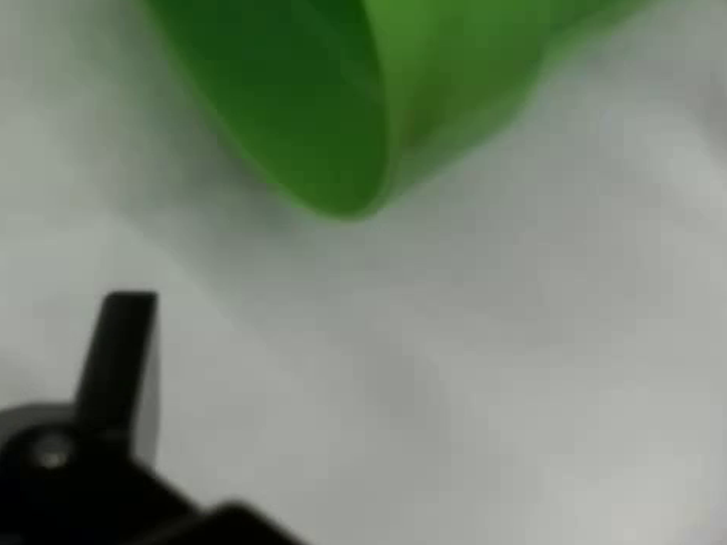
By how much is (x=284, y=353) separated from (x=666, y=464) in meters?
0.087

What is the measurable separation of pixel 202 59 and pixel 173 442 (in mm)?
75

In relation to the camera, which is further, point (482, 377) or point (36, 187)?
point (482, 377)

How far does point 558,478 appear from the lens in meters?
0.243

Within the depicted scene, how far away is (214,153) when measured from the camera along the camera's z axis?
0.720ft

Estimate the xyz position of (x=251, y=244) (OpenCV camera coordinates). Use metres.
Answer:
(-0.022, -0.006, 0.223)

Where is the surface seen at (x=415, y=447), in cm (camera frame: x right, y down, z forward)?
(1.0, 3.6, 23.4)

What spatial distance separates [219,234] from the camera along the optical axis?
0.724ft

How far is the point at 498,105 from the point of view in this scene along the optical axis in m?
0.165

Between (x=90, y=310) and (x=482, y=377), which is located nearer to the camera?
(x=90, y=310)

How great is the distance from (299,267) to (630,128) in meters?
0.076

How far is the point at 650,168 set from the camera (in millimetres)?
244

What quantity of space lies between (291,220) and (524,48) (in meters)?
0.078

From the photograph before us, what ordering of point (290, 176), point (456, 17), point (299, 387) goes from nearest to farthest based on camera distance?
point (456, 17) → point (290, 176) → point (299, 387)

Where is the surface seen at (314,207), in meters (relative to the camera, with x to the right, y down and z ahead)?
(-0.008, -0.011, 0.190)

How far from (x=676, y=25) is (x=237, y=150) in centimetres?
9.7

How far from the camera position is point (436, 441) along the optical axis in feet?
0.772

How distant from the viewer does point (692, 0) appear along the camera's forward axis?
0.241 m

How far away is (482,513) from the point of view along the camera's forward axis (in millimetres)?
239

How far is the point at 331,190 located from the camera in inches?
7.49

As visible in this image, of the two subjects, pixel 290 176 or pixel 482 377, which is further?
pixel 482 377

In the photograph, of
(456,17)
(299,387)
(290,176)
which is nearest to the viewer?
(456,17)

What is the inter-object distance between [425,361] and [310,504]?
0.122ft
